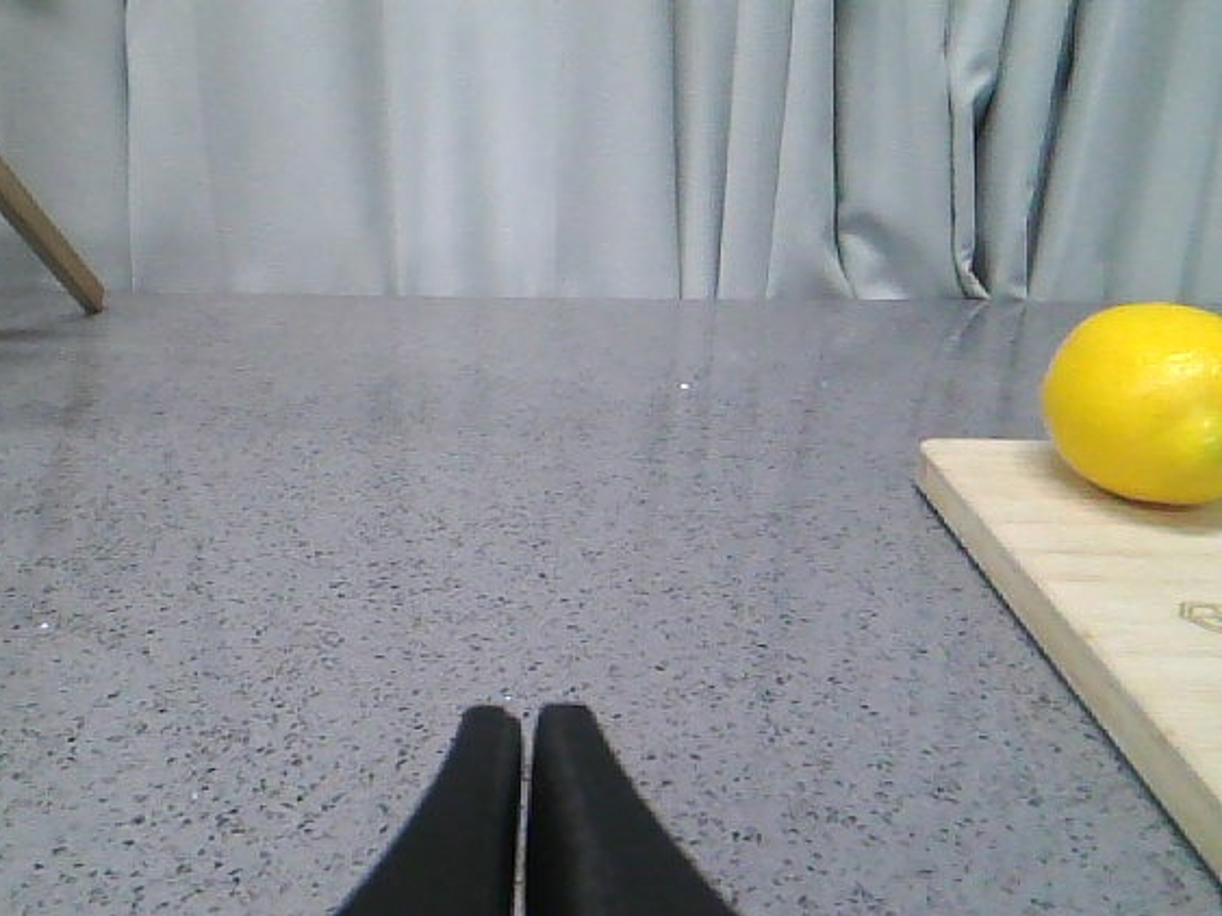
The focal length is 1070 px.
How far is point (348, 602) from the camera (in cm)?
33.9
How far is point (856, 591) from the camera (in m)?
0.347
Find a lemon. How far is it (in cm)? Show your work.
Position in the image: (1140, 404)
Edges: (1131, 304), (1131, 500)
Size in pixels = 500 - 304 = 196 px
Actual size ~ 6.8 cm
Distance from the camera = focal length * actual size / size in pixels = 1070 * 6.8 / 196 = 37.1 cm
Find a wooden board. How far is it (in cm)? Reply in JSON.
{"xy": [1103, 598], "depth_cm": 30.3}
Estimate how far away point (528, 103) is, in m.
0.705
